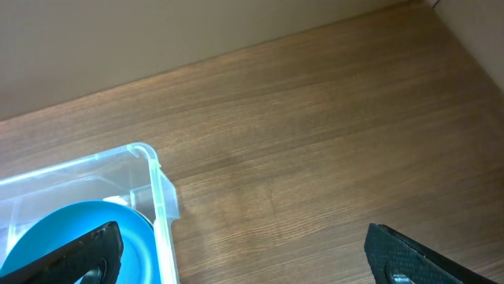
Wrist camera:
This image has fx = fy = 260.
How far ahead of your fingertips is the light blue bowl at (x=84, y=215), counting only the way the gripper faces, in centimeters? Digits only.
21.7
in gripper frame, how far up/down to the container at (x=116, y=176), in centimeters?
12.9 down
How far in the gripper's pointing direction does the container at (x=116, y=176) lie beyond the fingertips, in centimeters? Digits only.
24.2
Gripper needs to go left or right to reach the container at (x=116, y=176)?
left
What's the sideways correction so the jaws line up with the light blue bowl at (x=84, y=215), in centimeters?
24.2 to the left
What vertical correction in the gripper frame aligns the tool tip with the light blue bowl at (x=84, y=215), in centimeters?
18.1 down
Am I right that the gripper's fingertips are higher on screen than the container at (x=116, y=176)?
no
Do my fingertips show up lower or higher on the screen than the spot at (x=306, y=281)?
higher
